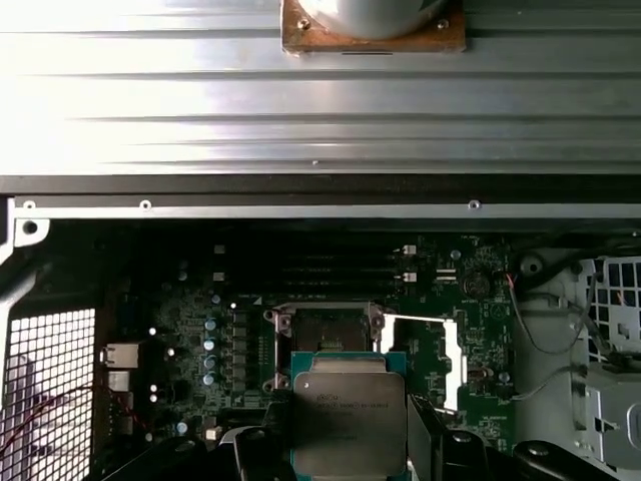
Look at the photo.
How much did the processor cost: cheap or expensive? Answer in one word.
Unknown

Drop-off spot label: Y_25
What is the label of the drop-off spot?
Y_25

How far from the cpu at [349, 421] is pixel [353, 242]? Round it.
Close to 18cm.

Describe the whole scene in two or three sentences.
A black gripper holds a silver processor over a green circuit board inside a computer case. Wires and metal mesh panels can be seen at the sides. Across the top is a ridged, shiny metal surface with a copper-coloured block and a rounded silver part on it.

Does the cpu at [349, 421] lie beyond 7cm of the camera? (yes/no)
yes

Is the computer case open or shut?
The computer case is open, with the circuit board inside showing.

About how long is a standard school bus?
A full-size school bus is usually about 11 to 12 metres long.

I'd like the distance from the camera to pixel [353, 242]. Round it.
31cm, roughly.

